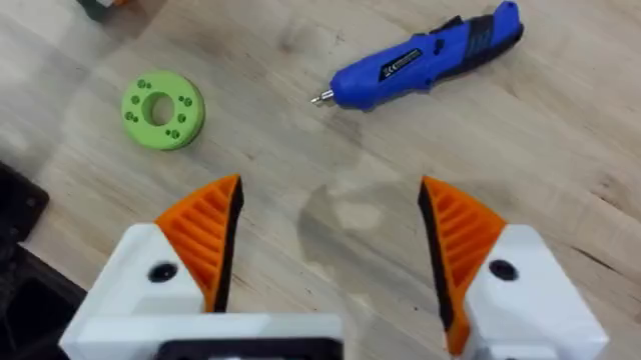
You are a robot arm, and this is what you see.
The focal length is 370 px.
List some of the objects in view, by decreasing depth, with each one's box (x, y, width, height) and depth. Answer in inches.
1. black plastic part: [0, 163, 49, 85], 16.7 in
2. green plastic ring: [121, 71, 84, 79], 16.2 in
3. black plastic part: [437, 25, 87, 55], 14.8 in
4. blue electric screwdriver: [311, 1, 213, 109], 14.5 in

